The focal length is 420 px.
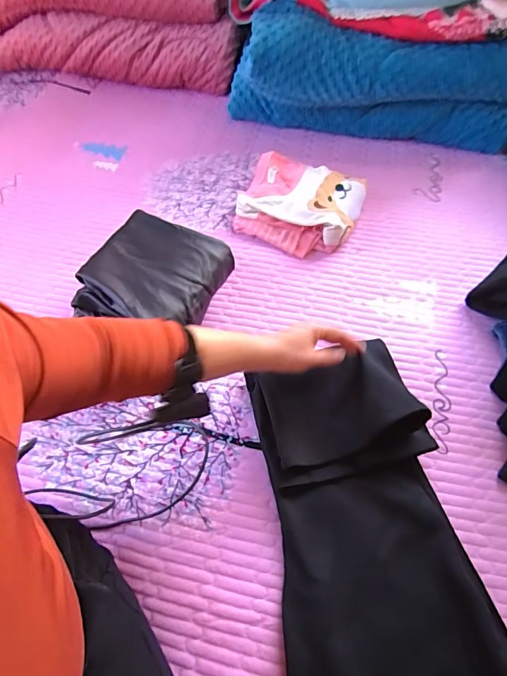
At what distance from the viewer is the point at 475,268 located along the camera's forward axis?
2.640 ft

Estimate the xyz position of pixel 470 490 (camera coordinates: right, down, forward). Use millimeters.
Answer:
(289, 207, 574)

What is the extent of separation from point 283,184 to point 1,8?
0.893 metres

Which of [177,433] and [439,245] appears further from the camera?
[439,245]

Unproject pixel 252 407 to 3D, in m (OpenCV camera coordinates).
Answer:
(-0.004, 0.105, 0.622)

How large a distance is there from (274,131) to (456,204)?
18.08 inches

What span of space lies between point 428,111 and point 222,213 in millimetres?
515

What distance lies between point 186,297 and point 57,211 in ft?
1.523

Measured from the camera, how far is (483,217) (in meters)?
0.897

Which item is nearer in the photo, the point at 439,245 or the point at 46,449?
the point at 46,449

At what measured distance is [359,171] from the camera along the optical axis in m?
0.994

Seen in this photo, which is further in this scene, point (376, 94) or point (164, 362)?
point (376, 94)

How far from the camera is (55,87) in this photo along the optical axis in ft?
3.743

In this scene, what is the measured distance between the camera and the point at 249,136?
104.6 centimetres

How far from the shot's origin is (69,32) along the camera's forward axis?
1.072 metres

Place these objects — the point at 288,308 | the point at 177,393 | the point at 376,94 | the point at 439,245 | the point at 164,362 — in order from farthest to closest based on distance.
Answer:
the point at 376,94
the point at 439,245
the point at 288,308
the point at 177,393
the point at 164,362

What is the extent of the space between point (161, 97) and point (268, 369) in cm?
97.1

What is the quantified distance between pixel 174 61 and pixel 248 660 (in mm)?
1235

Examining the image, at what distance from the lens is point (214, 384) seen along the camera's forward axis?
0.653m

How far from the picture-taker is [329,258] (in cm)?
81.8

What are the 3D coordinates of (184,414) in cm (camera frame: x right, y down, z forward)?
(-8.1, 8.9, 47.5)

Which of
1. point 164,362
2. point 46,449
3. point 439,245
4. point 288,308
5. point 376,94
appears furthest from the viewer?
point 376,94

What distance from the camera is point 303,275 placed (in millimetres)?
792
